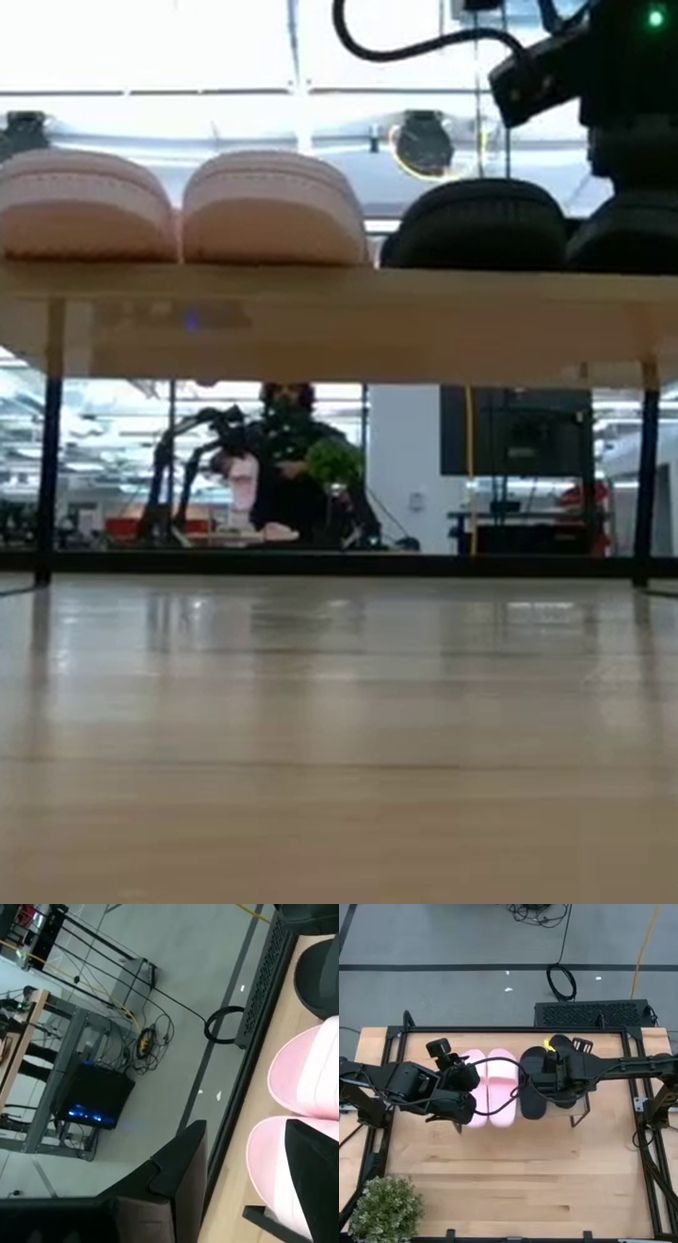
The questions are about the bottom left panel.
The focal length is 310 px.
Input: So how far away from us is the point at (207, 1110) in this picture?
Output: ~188 centimeters
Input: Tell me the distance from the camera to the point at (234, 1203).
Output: ~49 centimeters
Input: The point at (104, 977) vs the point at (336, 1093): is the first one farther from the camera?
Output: yes
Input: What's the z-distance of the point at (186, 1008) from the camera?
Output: ~238 centimeters
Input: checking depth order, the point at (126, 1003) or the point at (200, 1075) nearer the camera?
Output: the point at (200, 1075)
